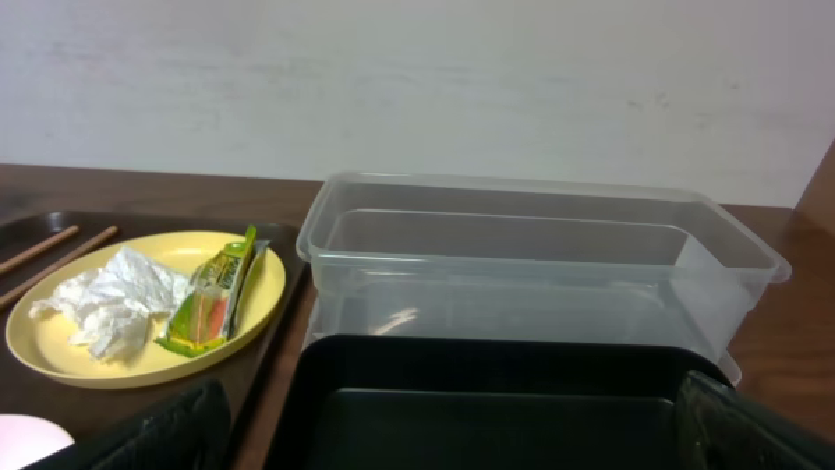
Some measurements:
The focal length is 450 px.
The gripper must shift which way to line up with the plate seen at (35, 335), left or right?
Left, judging by the image.

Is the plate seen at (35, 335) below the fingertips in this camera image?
No.

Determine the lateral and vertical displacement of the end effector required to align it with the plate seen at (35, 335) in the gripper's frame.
To line the gripper up with the plate seen at (35, 335) in its own frame, it should move 28.5 centimeters left and 11.3 centimeters down.

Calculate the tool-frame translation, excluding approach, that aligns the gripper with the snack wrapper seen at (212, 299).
Move the gripper 17.7 centimeters left and 10.7 centimeters down.

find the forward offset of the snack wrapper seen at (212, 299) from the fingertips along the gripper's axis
22.5 centimeters ahead.

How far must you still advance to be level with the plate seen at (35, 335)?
The plate seen at (35, 335): 18.5 centimeters.

